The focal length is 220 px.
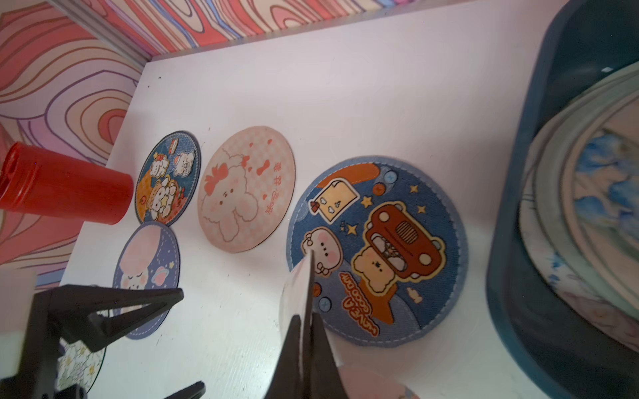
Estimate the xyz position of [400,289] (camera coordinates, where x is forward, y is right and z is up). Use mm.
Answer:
(211, 86, -79)

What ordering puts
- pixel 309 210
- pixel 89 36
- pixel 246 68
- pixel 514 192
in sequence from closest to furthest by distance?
pixel 514 192, pixel 309 210, pixel 246 68, pixel 89 36

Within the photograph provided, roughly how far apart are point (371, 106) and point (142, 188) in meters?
0.447

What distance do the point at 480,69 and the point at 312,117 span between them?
192 millimetres

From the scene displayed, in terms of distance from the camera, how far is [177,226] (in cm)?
37.0

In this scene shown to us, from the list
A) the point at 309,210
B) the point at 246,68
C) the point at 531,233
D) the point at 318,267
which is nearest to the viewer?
the point at 531,233

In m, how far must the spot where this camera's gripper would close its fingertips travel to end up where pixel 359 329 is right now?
0.148

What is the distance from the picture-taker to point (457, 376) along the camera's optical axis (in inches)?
7.07

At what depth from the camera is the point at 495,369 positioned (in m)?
0.171

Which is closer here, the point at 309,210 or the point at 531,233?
the point at 531,233

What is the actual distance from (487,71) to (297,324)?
0.288m

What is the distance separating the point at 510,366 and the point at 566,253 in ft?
0.291

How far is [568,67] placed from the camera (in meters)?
0.183

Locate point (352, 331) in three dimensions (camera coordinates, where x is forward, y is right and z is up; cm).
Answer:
(22.0, 4.3, -12.1)

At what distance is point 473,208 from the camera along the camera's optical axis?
0.204 meters

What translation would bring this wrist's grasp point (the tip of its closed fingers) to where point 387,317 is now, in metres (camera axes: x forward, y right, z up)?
(0.114, 0.073, -0.053)

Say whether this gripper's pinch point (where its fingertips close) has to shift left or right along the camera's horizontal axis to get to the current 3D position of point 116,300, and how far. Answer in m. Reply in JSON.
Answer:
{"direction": "left", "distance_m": 0.160}

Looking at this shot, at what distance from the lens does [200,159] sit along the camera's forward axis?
38.9cm

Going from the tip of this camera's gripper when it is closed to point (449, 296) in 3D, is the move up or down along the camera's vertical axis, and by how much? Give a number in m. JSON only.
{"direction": "down", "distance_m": 0.029}

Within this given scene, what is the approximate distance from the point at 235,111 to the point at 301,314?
365 mm

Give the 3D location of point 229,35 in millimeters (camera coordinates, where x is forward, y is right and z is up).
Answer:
(454, -162, 310)

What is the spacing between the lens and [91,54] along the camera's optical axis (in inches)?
21.13

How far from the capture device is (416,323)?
199 mm

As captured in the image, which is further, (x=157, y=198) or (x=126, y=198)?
(x=126, y=198)

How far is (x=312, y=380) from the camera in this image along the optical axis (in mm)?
61

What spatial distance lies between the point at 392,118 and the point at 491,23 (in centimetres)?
13.5

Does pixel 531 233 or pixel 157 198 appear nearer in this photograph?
pixel 531 233
